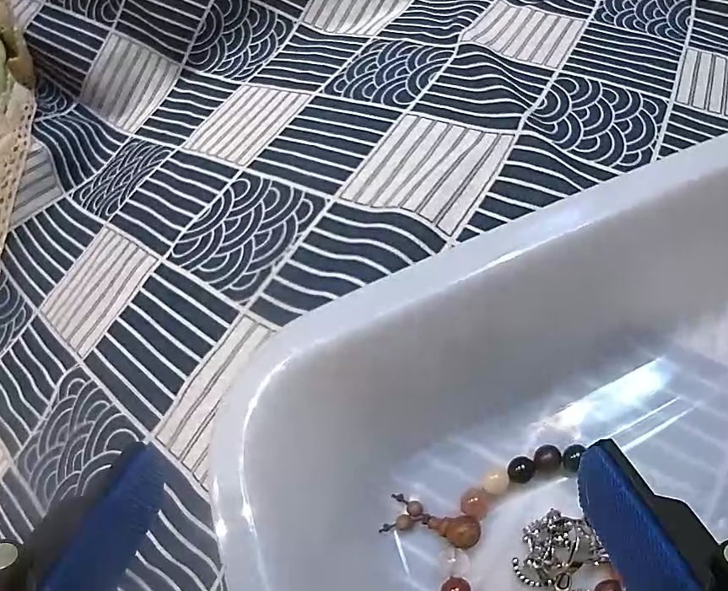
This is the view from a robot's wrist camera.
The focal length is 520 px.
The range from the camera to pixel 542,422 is 7.1 inches.
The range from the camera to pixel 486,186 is 9.7 inches.
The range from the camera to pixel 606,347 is 7.0 inches.
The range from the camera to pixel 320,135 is 12.0 inches.
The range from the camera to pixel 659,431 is 6.4 inches.
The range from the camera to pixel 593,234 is 5.5 inches.
